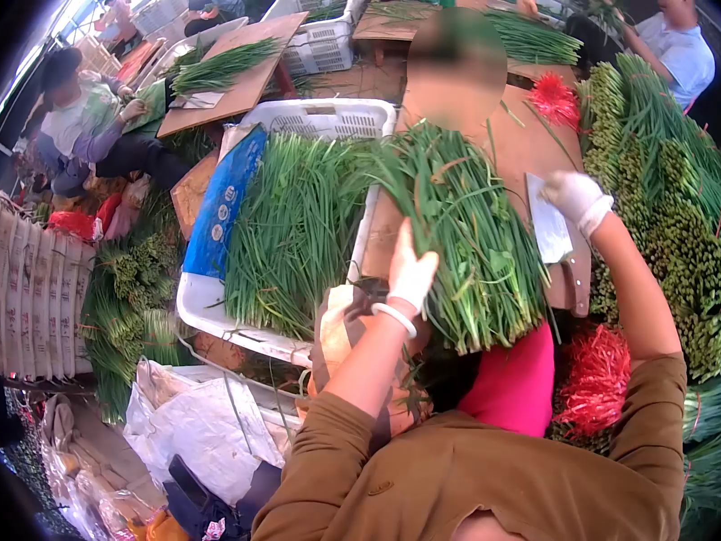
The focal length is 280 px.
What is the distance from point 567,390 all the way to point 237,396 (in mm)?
724

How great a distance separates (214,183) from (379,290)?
54.1cm

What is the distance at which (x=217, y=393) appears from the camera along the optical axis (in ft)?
1.78

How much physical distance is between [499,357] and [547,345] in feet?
0.32

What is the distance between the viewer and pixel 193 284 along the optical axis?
0.64 metres

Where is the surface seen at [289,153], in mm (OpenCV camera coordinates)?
(-217, -349, 765)

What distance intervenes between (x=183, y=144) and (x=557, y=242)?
1366 millimetres

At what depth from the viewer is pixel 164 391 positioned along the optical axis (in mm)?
560

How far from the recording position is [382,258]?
49.7 centimetres

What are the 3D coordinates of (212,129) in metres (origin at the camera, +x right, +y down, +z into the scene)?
(-0.647, -0.600, 0.952)

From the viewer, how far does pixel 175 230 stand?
109.9cm

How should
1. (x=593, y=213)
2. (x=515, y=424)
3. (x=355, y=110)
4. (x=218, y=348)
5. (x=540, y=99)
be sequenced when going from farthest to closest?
(x=218, y=348)
(x=355, y=110)
(x=540, y=99)
(x=515, y=424)
(x=593, y=213)

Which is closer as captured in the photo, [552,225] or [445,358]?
[552,225]

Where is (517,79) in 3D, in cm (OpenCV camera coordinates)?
(69.0, -87.4, 88.0)

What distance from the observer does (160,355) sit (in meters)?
0.79

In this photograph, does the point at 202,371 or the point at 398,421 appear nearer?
the point at 398,421

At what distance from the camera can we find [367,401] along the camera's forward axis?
1.044ft

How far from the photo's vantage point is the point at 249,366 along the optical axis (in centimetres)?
88.5

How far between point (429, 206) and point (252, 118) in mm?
665

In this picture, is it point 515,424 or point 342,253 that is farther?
point 342,253

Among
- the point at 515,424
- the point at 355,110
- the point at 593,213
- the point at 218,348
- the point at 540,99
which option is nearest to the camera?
the point at 593,213

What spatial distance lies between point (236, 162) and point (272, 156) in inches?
4.37

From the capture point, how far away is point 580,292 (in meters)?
0.40
